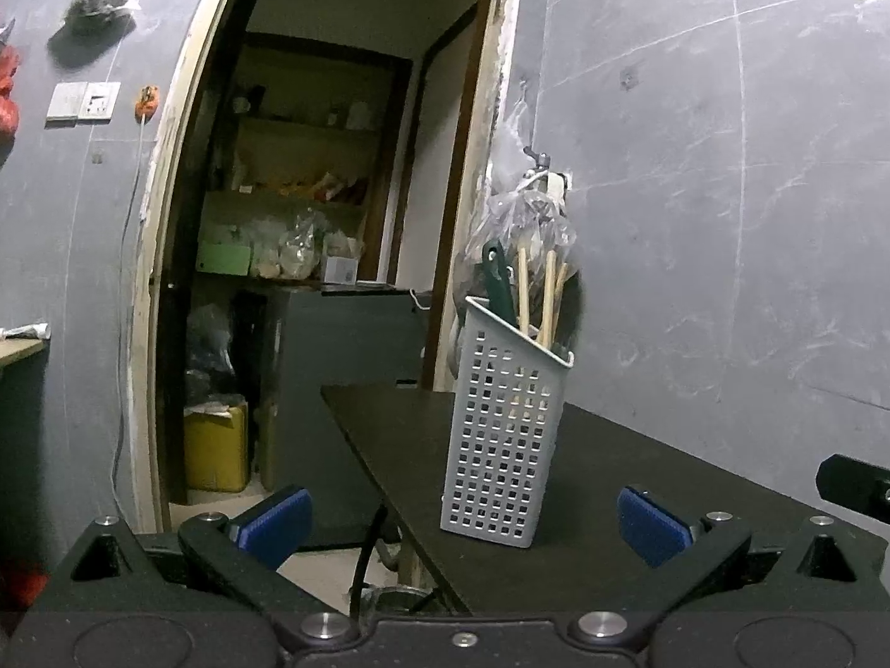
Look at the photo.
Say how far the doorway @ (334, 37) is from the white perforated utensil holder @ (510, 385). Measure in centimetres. 225.3
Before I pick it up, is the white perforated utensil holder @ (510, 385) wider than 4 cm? Yes
